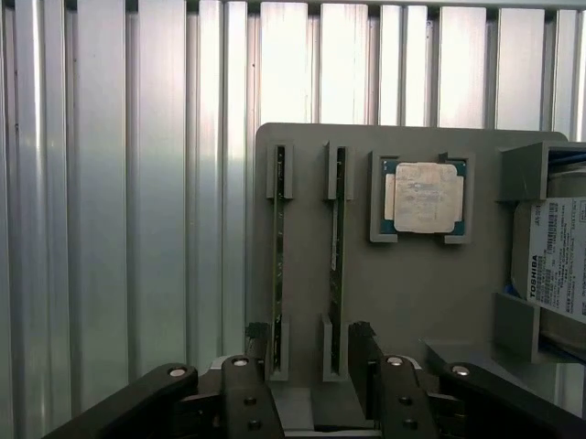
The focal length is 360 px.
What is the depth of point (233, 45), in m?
0.238
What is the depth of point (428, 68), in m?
0.241
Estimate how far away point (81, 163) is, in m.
0.238
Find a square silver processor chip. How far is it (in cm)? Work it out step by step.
Position in the image: (428, 187)
Edges: (428, 163), (428, 232)
Span in the image = 232 − 163 = 69 px
True span ≈ 4.3 cm
Depth = focal length × true span / span in the image = 360 × 4.3 / 69 = 22.4 cm
